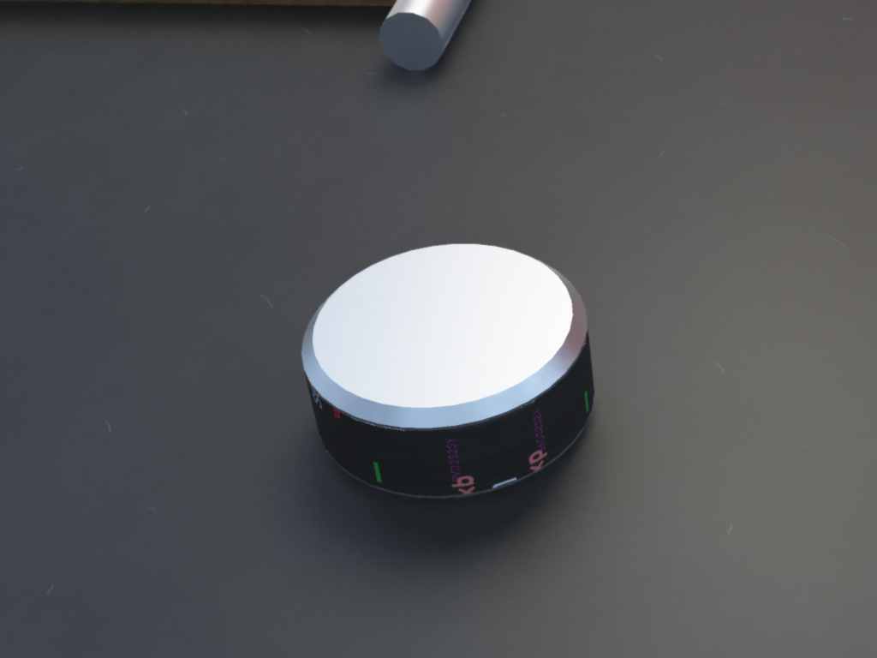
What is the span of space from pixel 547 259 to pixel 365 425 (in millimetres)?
125

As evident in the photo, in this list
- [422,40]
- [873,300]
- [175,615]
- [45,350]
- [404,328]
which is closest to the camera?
[175,615]

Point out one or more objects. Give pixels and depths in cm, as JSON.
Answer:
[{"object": "can", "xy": [450, 370], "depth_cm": 47.6}]

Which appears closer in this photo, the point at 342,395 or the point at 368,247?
the point at 342,395

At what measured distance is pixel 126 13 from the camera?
2.498 feet

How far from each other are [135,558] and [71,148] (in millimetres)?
241

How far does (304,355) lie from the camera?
495 mm

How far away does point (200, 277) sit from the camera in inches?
23.24

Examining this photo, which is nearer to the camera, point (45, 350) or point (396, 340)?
point (396, 340)

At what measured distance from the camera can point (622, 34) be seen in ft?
2.248

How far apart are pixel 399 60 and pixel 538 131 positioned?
80 millimetres

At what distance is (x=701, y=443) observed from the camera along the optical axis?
1.607 ft

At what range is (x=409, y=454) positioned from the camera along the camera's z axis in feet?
1.547

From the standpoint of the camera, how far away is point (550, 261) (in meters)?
0.570

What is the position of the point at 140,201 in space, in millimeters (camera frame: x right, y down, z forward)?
(-113, -48, 634)

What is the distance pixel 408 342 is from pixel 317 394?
0.031m

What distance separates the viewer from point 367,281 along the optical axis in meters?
0.515

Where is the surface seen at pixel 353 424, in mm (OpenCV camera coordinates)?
(-24, 27, 475)
